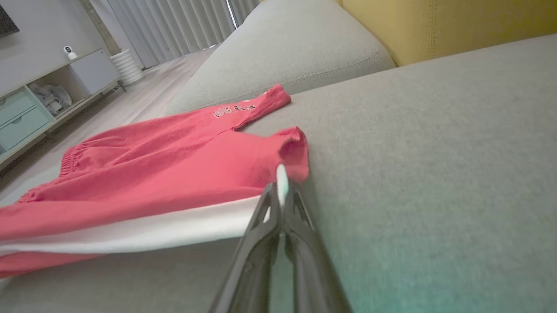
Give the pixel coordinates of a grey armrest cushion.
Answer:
(289,42)

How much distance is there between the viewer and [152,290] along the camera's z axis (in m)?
0.153

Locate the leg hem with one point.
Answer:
(282, 190)

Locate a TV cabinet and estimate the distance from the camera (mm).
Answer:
(9, 114), 1786 mm

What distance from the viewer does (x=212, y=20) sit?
134.46 inches

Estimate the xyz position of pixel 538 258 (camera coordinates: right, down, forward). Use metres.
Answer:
(0.116, 0.045, 0.103)

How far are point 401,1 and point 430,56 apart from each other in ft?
0.383

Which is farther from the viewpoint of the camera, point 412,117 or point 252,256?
point 412,117

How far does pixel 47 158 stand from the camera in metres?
1.841

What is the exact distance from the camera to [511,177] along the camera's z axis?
5.43 inches

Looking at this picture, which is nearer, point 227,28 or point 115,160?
point 115,160

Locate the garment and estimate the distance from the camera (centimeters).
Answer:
(157, 170), 24.1 centimeters

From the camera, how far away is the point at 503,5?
36.1 cm

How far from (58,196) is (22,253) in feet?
0.242

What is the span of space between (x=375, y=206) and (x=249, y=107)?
21.3cm

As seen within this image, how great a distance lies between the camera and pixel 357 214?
0.489 feet

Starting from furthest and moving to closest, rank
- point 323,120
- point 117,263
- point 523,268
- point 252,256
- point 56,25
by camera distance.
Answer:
point 56,25 > point 323,120 > point 117,263 > point 523,268 > point 252,256

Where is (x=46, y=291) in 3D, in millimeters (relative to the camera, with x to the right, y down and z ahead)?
(-181, 105, 182)

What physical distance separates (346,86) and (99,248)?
11.51 inches

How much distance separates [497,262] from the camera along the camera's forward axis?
0.352ft

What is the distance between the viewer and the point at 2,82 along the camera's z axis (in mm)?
1973
